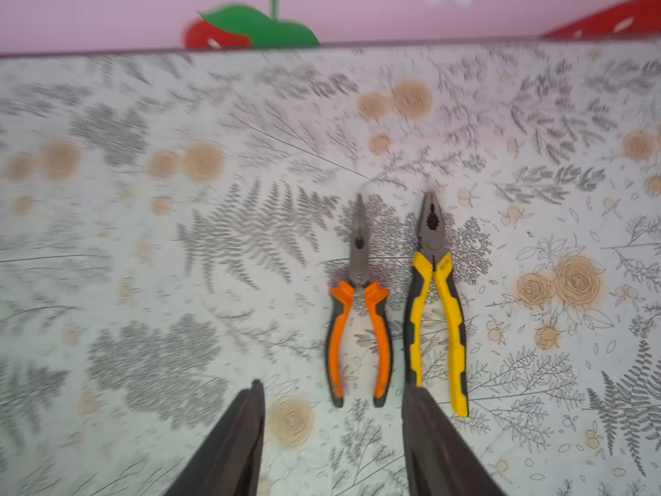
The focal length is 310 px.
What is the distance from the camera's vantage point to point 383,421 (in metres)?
0.273

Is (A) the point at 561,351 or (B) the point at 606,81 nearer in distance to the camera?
(A) the point at 561,351

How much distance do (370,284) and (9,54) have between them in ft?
1.503

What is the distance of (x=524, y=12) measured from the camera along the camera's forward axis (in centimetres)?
31.9

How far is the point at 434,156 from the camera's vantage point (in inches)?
11.60

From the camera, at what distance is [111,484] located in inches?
10.62

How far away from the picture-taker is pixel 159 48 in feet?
1.174

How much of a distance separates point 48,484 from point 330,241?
304 millimetres

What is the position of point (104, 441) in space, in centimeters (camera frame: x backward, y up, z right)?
(-27.3, -15.2, -19.2)

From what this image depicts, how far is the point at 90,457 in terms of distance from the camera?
272 mm

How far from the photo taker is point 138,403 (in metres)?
0.275

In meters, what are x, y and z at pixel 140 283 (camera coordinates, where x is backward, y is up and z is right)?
(-0.285, -0.030, -0.172)

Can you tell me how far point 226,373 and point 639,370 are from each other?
13.89 inches

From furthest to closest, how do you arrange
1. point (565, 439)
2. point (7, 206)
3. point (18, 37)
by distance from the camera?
point (18, 37), point (7, 206), point (565, 439)

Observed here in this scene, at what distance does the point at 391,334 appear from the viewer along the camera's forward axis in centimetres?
27.9

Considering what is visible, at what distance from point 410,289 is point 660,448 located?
0.765ft

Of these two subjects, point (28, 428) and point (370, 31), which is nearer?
point (28, 428)

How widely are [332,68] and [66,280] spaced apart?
1.023ft

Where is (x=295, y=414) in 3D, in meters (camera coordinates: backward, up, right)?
(-0.274, -0.131, -0.030)

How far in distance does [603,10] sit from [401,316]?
363 mm

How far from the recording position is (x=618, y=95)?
11.82 inches

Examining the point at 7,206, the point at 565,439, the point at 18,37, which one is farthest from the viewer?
the point at 18,37

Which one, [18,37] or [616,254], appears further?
[18,37]
